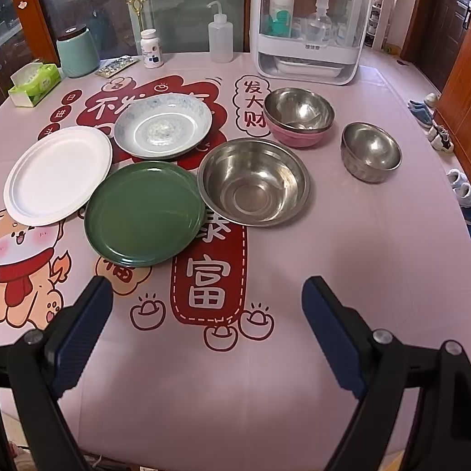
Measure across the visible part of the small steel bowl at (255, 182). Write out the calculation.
True span: about 15.3 cm
Edges: (197, 182), (309, 182)
Apparent span = 309 - 197 = 112 px
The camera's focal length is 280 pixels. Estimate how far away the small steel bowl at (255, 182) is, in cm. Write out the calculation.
Distance from the camera = focal length * true span / apparent span = 280 * 15.3 / 112 = 38.2 cm
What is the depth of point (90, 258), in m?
0.365
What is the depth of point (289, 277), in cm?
33.8
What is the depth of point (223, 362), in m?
0.283
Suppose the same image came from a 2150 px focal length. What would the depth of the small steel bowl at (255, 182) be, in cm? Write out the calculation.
Distance from the camera = focal length * true span / apparent span = 2150 * 15.3 / 112 = 293.7 cm
